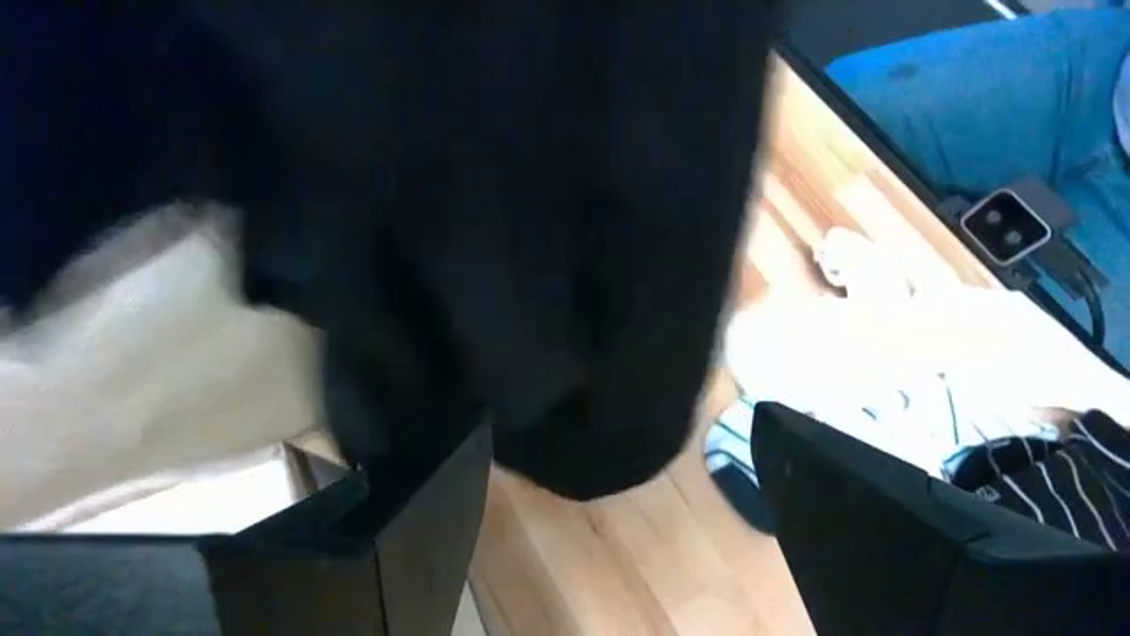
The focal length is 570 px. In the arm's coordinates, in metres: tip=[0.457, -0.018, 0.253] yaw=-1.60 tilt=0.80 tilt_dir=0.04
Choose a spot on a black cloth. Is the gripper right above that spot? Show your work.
Black cloth: at (1056, 483)
Going straight down, the gripper lands at: (621, 542)
Error right in the image: about 0.232 m
Error up in the image: about 0.026 m
Image right, in the arm's axes = (cos(yaw), sin(yaw)) = (cos(-1.60), sin(-1.60)) = (-0.029, -1.000)
Image up, in the arm's axes = (-sin(yaw), cos(yaw)) = (1.000, -0.029)
Move = error right * image right + error up * image up = 0.232 * (-0.029, -1.000) + 0.026 * (1.000, -0.029) = (0.019, -0.233) m
Goal = tip + move = (0.457, -0.018) + (0.019, -0.233) = (0.476, -0.251) m
Distance to move = sqrt(0.019^2 + (-0.233)^2) = 0.234 m
Lined up (within 0.02 m)? 0.234 >= 0.02, so no
